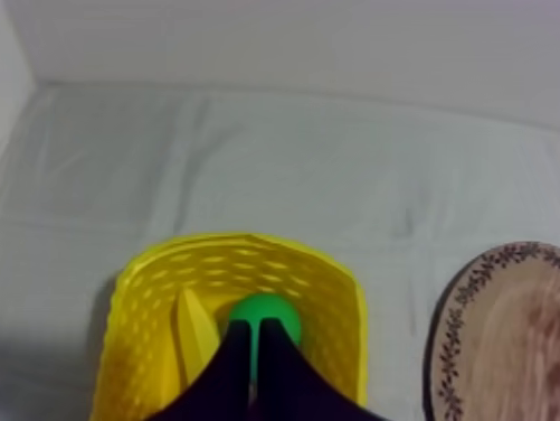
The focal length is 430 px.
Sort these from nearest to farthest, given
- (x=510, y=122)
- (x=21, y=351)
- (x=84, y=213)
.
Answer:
(x=21, y=351) → (x=84, y=213) → (x=510, y=122)

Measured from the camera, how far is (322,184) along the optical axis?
0.503m

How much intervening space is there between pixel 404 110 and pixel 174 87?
1.040 feet

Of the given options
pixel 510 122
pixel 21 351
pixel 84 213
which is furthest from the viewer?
pixel 510 122

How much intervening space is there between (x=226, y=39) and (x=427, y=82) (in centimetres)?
27.5

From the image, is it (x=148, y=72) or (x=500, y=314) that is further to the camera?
(x=148, y=72)

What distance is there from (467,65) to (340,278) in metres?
0.371

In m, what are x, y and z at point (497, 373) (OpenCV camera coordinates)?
(0.240, 0.174, 0.403)

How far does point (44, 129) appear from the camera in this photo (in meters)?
0.504

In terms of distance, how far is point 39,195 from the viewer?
458 millimetres

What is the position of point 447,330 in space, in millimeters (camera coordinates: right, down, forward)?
(178, 125, 418)

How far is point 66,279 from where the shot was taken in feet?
1.358

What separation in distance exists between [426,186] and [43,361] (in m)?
0.480

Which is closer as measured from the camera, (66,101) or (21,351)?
(21,351)

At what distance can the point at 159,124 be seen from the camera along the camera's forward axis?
1.723 feet

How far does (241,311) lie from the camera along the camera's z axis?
0.374 meters

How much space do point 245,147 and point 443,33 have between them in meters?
0.289

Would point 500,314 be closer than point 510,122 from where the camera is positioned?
Yes

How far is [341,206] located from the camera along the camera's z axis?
49.1 centimetres

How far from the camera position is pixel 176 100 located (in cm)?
54.8

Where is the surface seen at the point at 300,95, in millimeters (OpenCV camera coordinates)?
(28, -155, 573)

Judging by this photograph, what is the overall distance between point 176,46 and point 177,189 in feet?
0.621

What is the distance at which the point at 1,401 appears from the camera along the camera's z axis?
339mm
